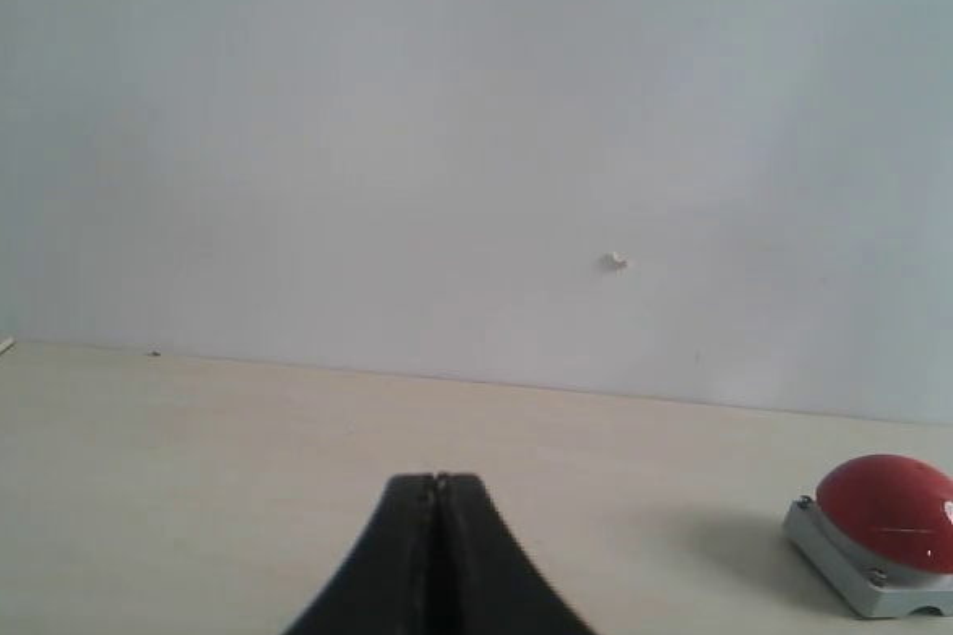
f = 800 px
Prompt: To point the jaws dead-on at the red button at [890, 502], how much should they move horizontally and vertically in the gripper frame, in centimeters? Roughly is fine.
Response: 26 centimeters to the right, then 19 centimeters down.

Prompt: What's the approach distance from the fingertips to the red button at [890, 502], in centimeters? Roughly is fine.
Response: ~30 centimeters.

